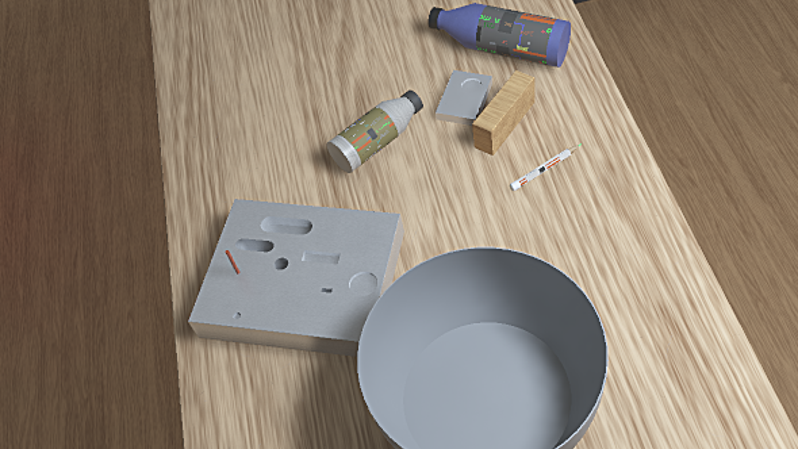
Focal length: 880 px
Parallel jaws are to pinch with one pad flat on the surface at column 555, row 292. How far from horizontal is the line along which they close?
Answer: 10°
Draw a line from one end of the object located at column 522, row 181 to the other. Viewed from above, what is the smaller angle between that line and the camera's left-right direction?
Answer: 34°
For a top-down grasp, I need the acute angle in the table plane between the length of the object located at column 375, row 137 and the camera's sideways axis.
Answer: 42°
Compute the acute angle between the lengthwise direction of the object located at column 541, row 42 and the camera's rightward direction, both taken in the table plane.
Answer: 24°
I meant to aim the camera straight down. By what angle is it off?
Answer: 36°
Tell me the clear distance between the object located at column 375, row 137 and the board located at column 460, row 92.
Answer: 1.7 cm
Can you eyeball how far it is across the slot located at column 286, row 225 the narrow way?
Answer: 2.2 cm
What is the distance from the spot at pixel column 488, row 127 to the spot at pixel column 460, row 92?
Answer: 10.7 cm
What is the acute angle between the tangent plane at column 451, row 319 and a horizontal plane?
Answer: 56°
